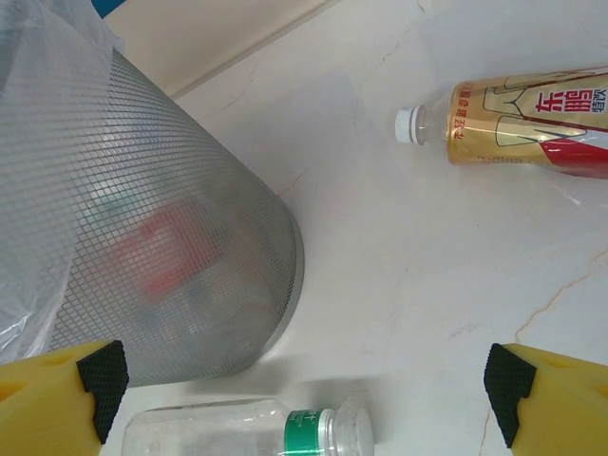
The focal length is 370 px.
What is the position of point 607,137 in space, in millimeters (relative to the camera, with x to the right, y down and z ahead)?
(185, -55, 224)

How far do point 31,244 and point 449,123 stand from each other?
26.6 cm

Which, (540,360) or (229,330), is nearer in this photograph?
(540,360)

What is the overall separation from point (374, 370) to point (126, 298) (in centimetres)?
19.7

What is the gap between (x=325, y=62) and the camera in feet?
1.434

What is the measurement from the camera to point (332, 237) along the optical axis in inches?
14.10

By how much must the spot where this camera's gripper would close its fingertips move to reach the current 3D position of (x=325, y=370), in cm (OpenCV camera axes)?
(1.9, 8.9, 22.6)

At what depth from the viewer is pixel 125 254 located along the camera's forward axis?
0.678 ft

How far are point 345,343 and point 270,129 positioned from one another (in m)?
0.260

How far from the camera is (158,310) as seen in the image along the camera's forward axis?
22.9cm

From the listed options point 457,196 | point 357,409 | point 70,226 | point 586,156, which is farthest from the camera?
point 457,196

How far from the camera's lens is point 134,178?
213 millimetres

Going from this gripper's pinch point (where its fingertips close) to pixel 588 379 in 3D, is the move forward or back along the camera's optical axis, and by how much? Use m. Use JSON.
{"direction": "back", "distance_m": 0.022}

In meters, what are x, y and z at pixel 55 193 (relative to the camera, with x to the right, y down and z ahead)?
(-0.109, -0.015, 0.164)

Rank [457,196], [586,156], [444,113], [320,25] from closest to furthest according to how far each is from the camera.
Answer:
[586,156]
[444,113]
[457,196]
[320,25]

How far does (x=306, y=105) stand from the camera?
1.407 ft

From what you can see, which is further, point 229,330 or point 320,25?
point 320,25

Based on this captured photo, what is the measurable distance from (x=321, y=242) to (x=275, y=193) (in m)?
0.083

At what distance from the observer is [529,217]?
0.929 feet

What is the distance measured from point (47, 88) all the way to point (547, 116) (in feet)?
0.921

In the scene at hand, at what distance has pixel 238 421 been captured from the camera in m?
0.289

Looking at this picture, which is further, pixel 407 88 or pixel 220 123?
pixel 220 123

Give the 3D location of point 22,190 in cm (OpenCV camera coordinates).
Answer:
(-11.2, -1.5, 14.8)

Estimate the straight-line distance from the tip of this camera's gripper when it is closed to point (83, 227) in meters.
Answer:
0.143

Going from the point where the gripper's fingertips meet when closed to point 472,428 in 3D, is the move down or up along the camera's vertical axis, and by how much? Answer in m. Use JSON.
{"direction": "down", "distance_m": 0.107}

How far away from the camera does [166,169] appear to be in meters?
0.237

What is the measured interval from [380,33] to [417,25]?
0.133 feet
